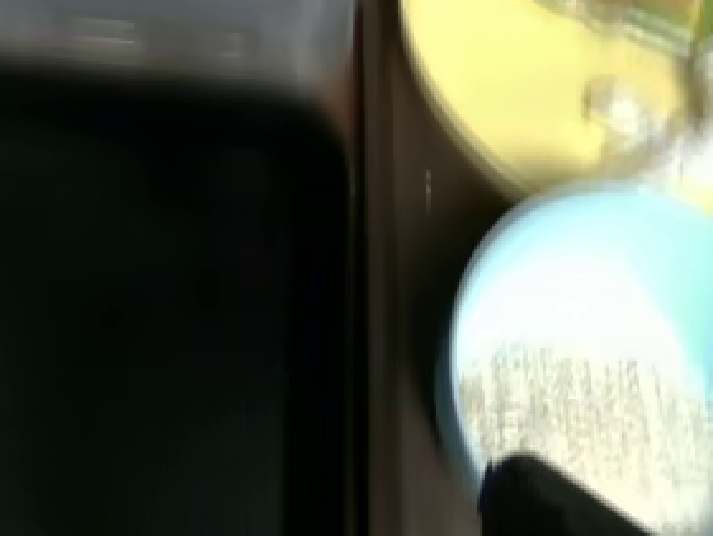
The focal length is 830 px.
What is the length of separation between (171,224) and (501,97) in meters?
0.138

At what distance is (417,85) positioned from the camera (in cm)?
31.5

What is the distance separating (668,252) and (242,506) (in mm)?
160

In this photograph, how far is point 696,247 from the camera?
0.928ft

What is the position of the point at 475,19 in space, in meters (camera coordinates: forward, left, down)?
(0.333, -0.046, -0.099)

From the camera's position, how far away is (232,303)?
272 millimetres

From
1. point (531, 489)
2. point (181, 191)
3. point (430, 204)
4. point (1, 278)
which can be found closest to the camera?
point (531, 489)

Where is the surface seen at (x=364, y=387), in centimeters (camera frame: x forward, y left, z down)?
(27.4, -0.1, 3.8)

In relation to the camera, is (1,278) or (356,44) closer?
(1,278)

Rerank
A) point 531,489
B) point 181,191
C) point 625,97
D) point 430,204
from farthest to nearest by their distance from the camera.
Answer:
1. point 625,97
2. point 430,204
3. point 181,191
4. point 531,489

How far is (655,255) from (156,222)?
0.166 m

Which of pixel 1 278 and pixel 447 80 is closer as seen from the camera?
pixel 1 278

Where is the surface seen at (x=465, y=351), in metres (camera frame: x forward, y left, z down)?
(0.279, -0.034, 0.027)

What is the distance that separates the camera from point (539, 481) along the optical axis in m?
0.089

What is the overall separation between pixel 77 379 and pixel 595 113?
0.713 ft

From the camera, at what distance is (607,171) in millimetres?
326

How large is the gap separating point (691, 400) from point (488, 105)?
123 mm

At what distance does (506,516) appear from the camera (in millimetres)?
95

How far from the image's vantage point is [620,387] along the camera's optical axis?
293 mm

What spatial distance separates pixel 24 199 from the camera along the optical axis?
0.263 metres

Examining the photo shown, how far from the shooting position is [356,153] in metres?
0.302

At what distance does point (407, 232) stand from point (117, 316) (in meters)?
0.105

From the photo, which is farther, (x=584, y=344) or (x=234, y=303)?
(x=584, y=344)
